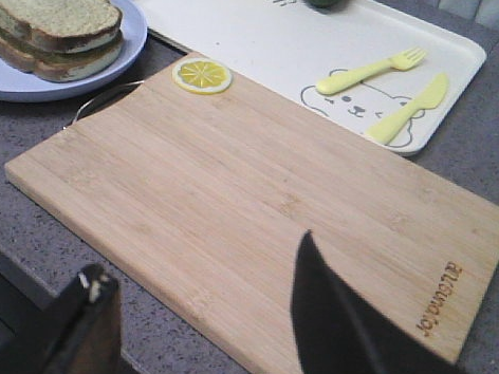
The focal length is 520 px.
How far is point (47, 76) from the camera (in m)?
0.487
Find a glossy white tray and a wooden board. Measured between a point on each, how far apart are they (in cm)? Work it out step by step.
Glossy white tray: pixel (279, 37), depth ≈ 60.6 cm
Wooden board: pixel (248, 201), depth ≈ 39.7 cm
Gap across the image ≈ 18.2 cm
Depth gap = 60.6 − 39.7 = 20.9 cm
Straight-line distance = √(gap across the image² + depth gap²) = √(18.2² + 20.9²) = 27.7 cm
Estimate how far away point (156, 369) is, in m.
0.313
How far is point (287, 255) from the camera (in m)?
0.363
